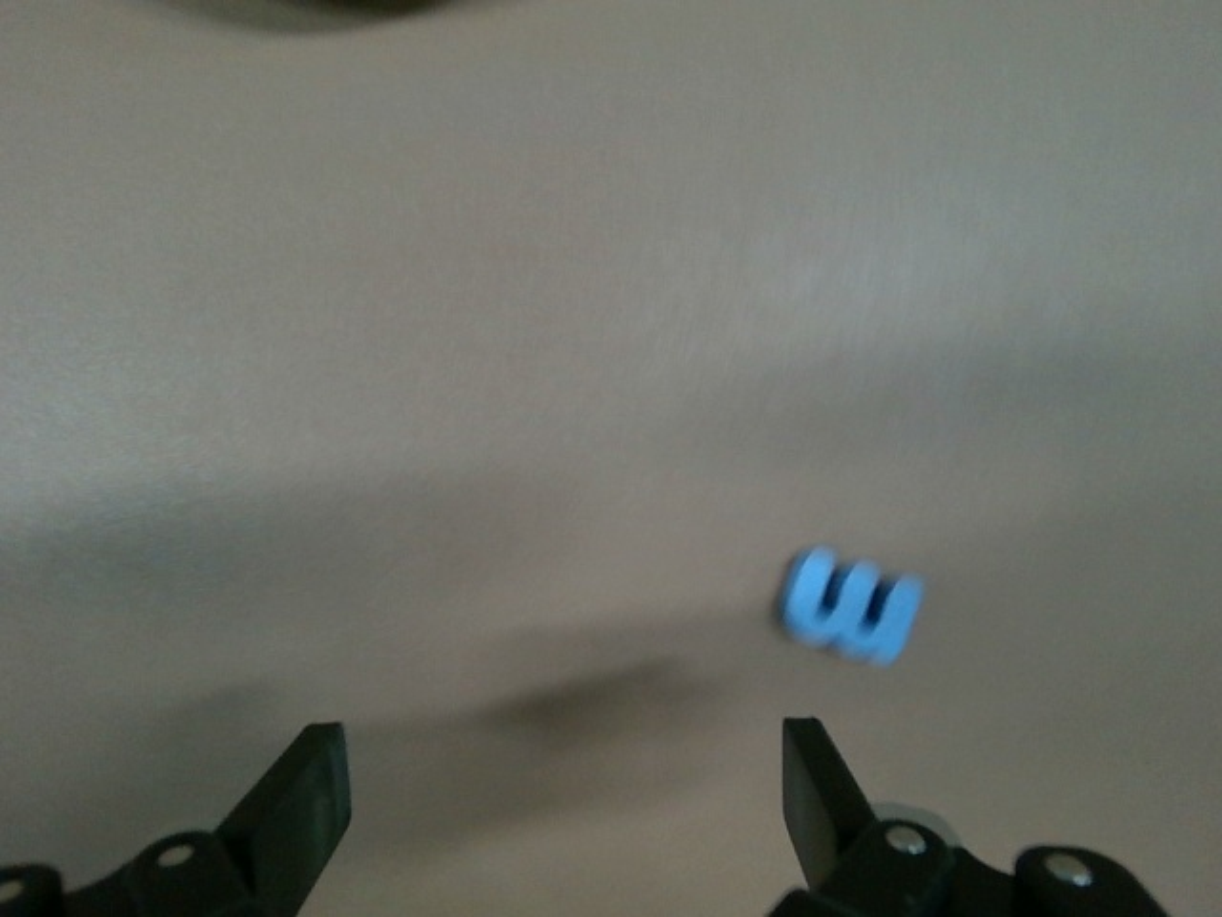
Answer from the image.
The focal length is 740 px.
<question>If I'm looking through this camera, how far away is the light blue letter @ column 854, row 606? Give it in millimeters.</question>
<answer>212 mm</answer>
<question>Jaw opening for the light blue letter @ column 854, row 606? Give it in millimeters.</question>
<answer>26 mm</answer>
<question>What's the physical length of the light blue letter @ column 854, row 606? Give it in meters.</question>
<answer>0.040 m</answer>
